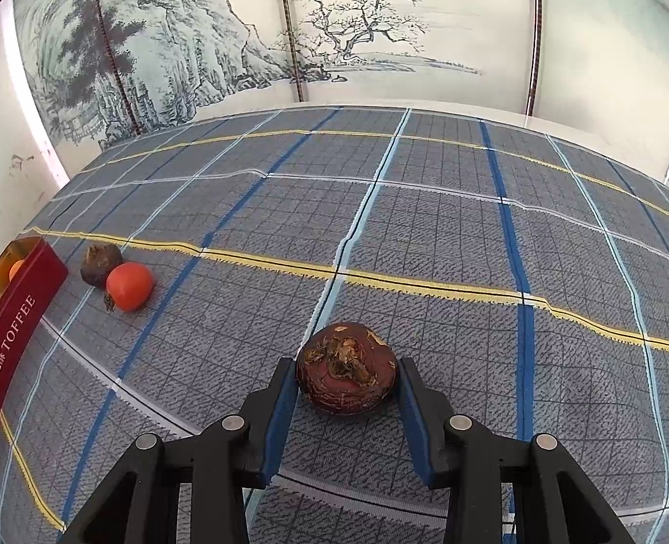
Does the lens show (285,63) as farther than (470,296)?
Yes

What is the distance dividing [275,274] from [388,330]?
7.6cm

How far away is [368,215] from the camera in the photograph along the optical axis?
8.11 inches

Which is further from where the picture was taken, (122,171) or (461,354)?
(122,171)

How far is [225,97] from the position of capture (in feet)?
1.951

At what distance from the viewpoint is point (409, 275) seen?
164mm

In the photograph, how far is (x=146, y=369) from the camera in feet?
0.455

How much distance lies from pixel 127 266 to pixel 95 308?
0.062 meters

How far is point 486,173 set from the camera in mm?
238

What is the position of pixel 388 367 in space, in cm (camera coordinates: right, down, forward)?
(2.0, 3.5, 10.6)

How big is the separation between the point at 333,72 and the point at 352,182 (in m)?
0.452

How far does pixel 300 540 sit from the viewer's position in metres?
0.079

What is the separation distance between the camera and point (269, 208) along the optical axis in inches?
8.99

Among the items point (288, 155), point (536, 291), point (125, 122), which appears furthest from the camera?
point (125, 122)

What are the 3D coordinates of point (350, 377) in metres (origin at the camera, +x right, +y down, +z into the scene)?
(0.006, 0.038, 0.103)

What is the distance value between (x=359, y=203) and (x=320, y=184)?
4.5 centimetres

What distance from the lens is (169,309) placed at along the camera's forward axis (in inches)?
6.60
